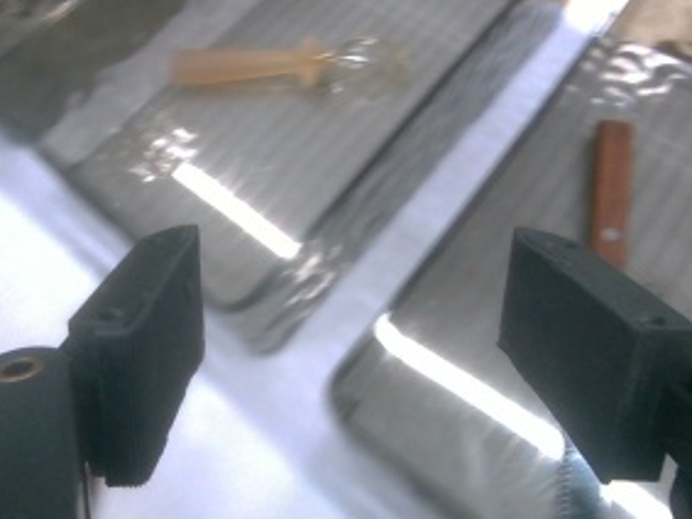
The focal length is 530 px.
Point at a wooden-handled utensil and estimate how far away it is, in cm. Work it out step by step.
Location: (610, 189)
Opposite edges: (593, 192), (632, 195)
Span in pixels = √((632 − 593)² + (195 − 192)²) = 39 px
Physical span ≈ 1.8 cm
Distance = focal length × physical span / span in pixels = 530 × 1.8 / 39 = 24.5 cm
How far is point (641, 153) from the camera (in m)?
0.26
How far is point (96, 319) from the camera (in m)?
0.07
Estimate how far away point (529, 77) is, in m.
0.28
